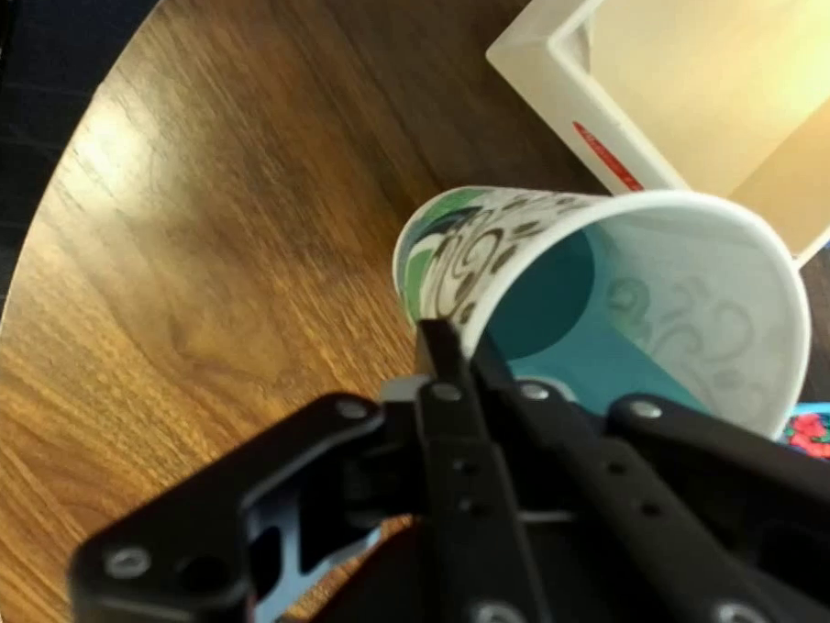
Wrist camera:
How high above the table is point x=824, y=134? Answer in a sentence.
It's 0.021 m up.

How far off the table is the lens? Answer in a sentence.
It's 0.286 m up.

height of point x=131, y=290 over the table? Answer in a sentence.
Its height is 0.000 m.

